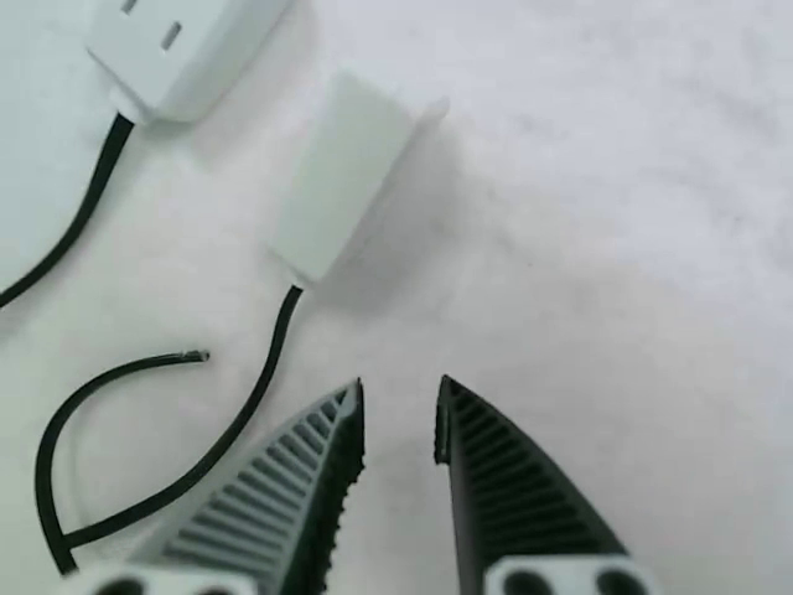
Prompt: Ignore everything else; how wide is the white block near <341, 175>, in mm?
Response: Something like 20 mm.

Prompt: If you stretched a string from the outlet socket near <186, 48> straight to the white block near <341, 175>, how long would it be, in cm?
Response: 4.9 cm or so.

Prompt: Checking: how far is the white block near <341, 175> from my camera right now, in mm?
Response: Roughly 134 mm from the viewpoint.

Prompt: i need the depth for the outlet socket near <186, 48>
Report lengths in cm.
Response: It's roughly 13.7 cm from the lens.

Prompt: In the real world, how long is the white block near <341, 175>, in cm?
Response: I'd put the white block near <341, 175> at 4.7 cm.

